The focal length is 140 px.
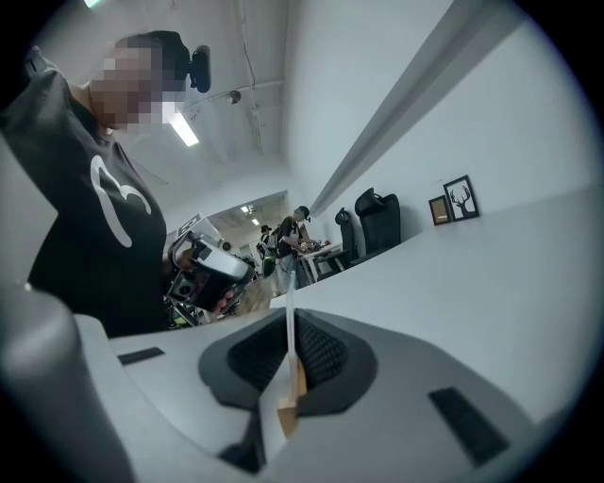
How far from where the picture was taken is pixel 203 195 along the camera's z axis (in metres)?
2.525

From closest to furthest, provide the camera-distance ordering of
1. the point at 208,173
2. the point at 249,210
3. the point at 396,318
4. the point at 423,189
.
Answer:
the point at 396,318, the point at 423,189, the point at 208,173, the point at 249,210

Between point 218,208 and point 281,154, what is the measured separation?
68.34 inches

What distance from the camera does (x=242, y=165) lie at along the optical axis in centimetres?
266.7

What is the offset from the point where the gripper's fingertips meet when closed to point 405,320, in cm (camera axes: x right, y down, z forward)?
(18.2, 7.7, 7.6)

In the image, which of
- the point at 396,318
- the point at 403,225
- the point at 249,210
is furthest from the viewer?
the point at 249,210

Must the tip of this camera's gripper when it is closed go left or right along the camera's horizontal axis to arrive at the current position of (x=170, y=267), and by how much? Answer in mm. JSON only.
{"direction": "left", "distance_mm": 194}

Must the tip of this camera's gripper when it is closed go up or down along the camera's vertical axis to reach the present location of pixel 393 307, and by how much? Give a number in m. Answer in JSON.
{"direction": "down", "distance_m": 0.075}

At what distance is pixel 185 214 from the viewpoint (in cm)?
245.5

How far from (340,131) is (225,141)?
223.3 centimetres

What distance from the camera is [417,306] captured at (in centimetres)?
19.6

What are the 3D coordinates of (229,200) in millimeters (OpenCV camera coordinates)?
(-1344, -797, 2611)

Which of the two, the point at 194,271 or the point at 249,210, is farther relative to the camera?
the point at 249,210

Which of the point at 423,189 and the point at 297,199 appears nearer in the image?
the point at 423,189

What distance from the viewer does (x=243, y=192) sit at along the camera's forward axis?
265.5 cm

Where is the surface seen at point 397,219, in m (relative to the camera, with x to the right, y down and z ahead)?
(0.612, -0.132, 0.767)

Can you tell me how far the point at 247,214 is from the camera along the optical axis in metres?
4.446

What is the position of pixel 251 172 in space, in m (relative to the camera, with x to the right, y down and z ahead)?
(-0.952, -1.411, 2.694)

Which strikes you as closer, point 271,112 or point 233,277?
point 233,277

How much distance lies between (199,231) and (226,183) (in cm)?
294.2

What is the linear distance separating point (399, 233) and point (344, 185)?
859mm

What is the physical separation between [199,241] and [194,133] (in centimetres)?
218.2

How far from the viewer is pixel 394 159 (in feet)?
2.465

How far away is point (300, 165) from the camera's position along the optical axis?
2.053 meters

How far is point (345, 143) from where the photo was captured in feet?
3.096

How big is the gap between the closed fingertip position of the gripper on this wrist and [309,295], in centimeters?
37.6

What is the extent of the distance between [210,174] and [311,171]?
2.203 metres
